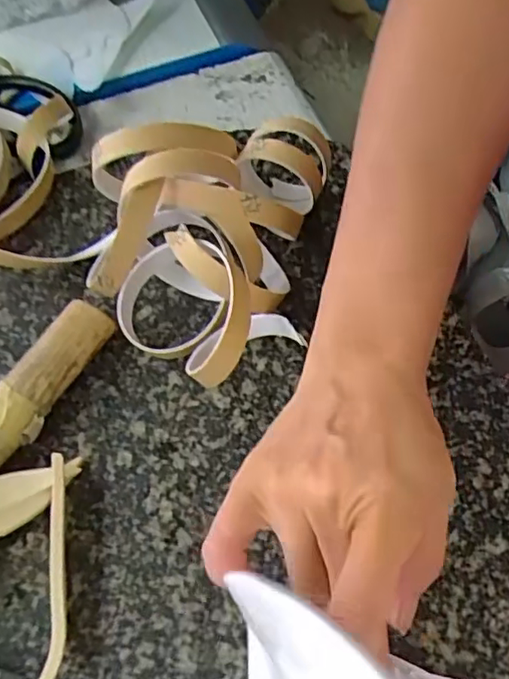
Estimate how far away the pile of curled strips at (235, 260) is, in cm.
29.2
